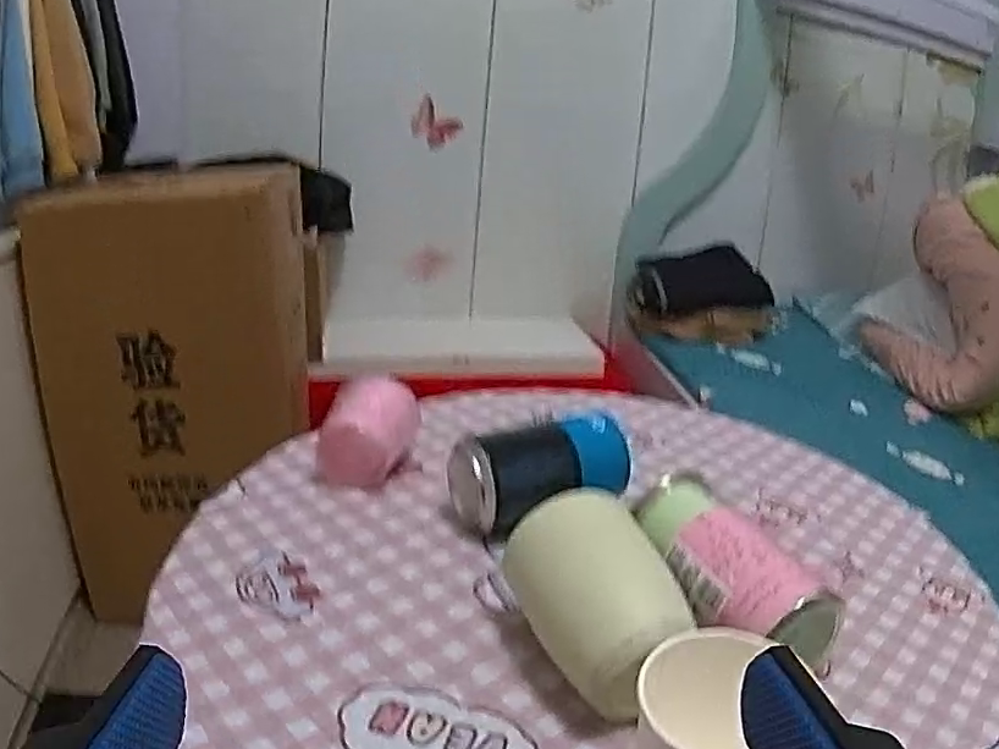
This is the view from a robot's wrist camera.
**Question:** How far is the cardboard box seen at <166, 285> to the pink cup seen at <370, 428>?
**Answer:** 73.6 cm

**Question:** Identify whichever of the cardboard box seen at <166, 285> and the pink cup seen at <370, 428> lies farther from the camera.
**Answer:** The cardboard box

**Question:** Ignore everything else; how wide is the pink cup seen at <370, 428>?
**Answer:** 6.5 cm

